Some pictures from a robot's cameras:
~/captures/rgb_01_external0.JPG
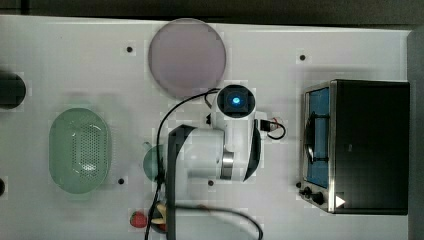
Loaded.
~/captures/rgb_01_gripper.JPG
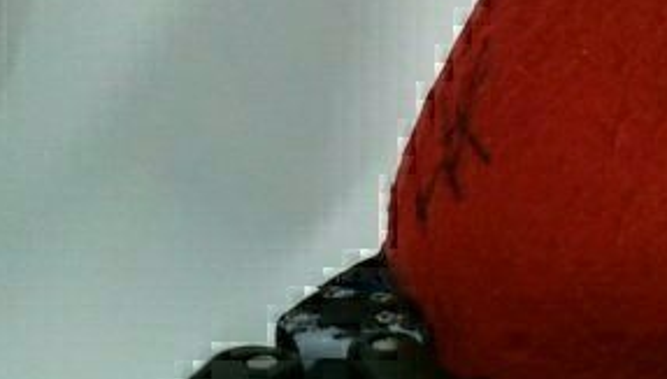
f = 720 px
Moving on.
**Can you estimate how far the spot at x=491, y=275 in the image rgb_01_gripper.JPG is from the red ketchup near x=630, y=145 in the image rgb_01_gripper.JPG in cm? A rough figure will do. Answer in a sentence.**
I'd say 3 cm.

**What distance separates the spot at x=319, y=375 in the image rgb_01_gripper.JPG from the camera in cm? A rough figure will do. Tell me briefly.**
Around 11 cm.

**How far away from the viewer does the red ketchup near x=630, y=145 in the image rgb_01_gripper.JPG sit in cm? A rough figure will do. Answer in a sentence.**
The camera is 11 cm from the red ketchup near x=630, y=145 in the image rgb_01_gripper.JPG.

